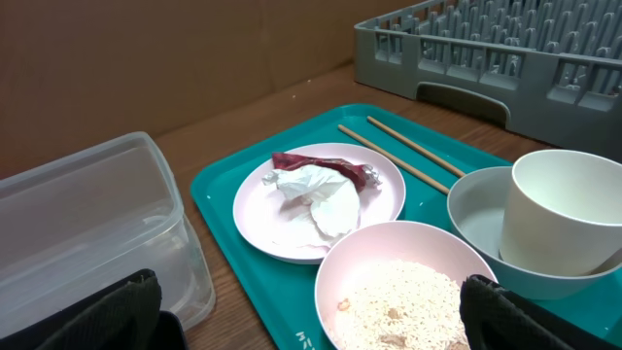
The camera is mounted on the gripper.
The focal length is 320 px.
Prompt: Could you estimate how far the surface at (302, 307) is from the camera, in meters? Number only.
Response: 0.261

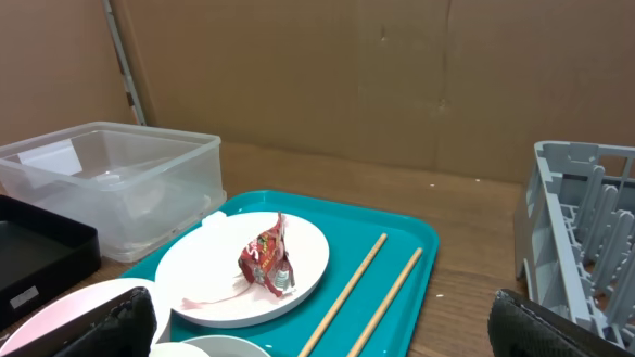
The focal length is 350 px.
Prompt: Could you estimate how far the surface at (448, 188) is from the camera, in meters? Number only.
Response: 0.560

